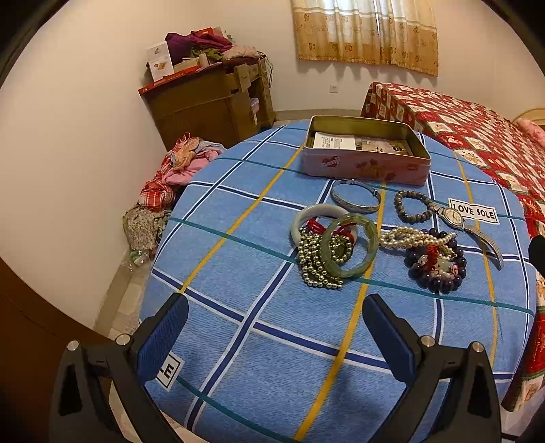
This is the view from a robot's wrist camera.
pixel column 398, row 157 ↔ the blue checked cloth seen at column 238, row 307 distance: 28 centimeters.
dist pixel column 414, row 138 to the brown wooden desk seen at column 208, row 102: 113 centimeters.
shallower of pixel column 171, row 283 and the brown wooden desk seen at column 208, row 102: Pixel column 171, row 283.
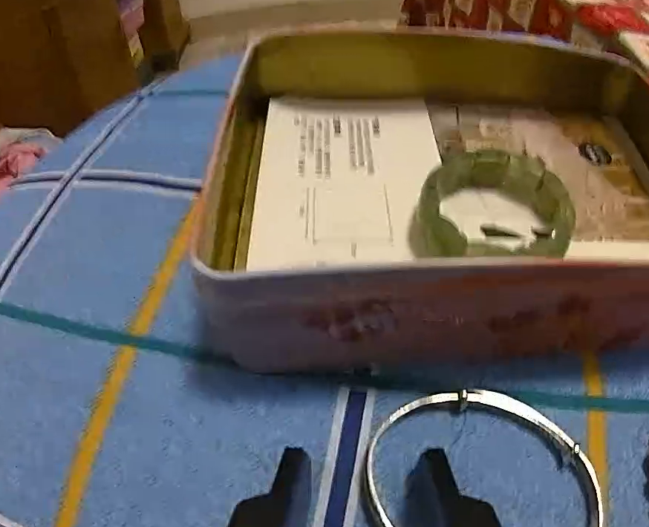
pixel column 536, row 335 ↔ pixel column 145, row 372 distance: 13 centimeters.
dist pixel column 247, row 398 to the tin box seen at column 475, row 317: 7 centimeters.
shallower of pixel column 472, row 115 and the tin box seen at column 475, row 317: The tin box seen at column 475, row 317.
